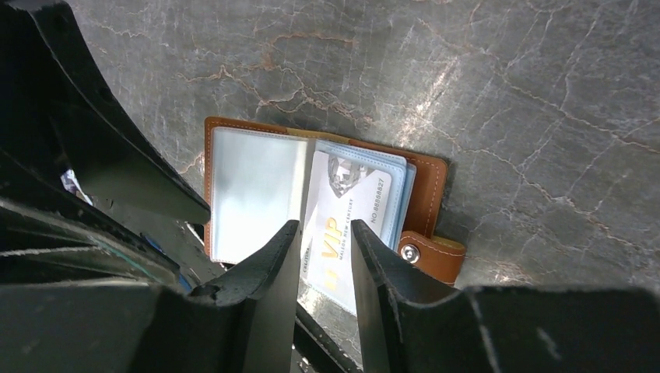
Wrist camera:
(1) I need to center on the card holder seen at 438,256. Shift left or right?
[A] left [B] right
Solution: [B] right
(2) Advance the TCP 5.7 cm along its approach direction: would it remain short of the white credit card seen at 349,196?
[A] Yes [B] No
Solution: [B] No
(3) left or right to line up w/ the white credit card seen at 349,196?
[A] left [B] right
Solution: [B] right
